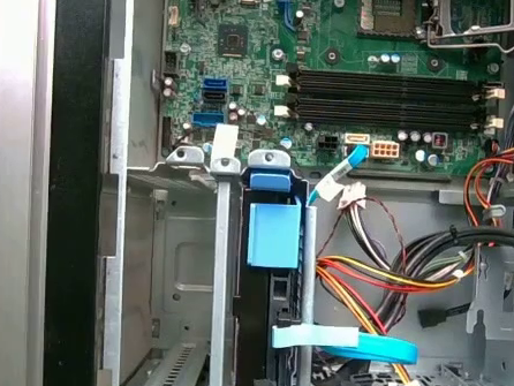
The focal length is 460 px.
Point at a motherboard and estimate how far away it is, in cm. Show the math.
Location: (297, 43)
Endpoints: (164, 54), (501, 61)
Apparent span = sqrt((501 - 164)^2 + (61 - 54)^2) = 337 px
True span: about 24.0 cm
Distance from the camera = focal length * true span / apparent span = 460 * 24.0 / 337 = 32.8 cm
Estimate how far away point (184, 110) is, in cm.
32.2
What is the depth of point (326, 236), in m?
0.339
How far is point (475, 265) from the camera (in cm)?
29.1
